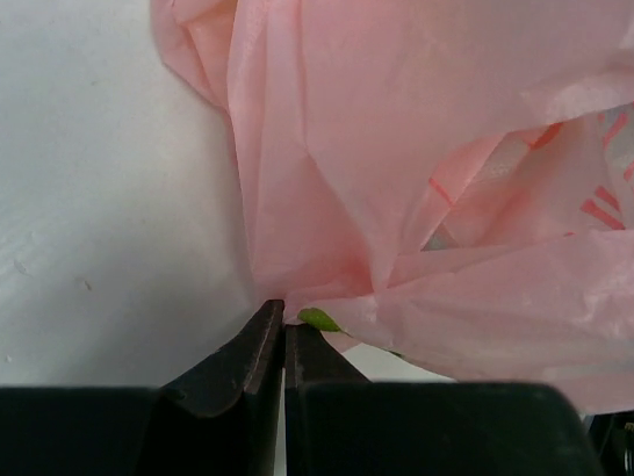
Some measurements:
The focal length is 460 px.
how far away is the spot at pixel (x=48, y=308) from the camera in this shot
(in centimeters)

12.3

Is the spot at pixel (x=621, y=460) or the spot at pixel (x=2, y=188) the nearer one?

spot at pixel (x=2, y=188)

How far away from the viewer does the spot at pixel (x=155, y=35) sit in centimeters?

15.1

Distance, the spot at pixel (x=155, y=35) to the spot at pixel (x=59, y=340) in centimeters?

10.2

How far from the camera would you say the spot at pixel (x=86, y=146) is in centimeters?

13.7

What distance is the spot at pixel (x=59, y=340) from the camera at in centimeters?

12.3

What's the distance from my viewpoint to the spot at pixel (x=221, y=221) in centimeters?

15.4

Report the point-to-point distance between the spot at pixel (x=621, y=460) and the spot at pixel (x=2, y=188). (in centimeters)

31.0

